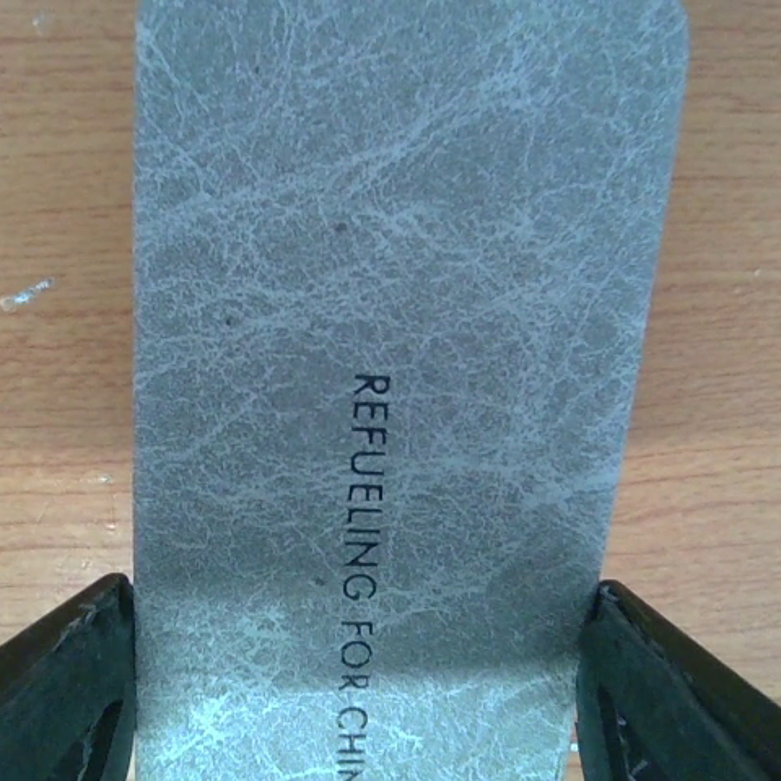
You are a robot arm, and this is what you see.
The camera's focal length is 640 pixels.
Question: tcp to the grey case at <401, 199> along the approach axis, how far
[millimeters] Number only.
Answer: 5

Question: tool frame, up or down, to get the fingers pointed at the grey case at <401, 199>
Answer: up

